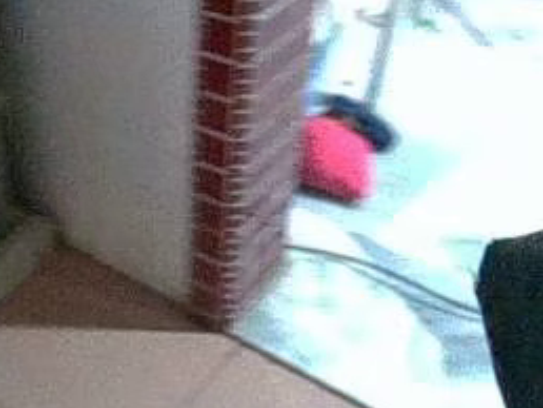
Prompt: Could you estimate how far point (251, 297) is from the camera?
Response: Roughly 122.1 centimetres.

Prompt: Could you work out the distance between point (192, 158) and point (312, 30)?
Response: Roughly 21.3 centimetres.

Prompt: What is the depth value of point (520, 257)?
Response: Roughly 9.8 centimetres.

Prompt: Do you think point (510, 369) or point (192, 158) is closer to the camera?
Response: Point (510, 369).

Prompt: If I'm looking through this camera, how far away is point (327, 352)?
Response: Roughly 117.6 centimetres.

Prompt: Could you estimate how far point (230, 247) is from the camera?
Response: Roughly 110.6 centimetres.

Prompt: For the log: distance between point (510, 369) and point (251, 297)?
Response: Roughly 112.8 centimetres.

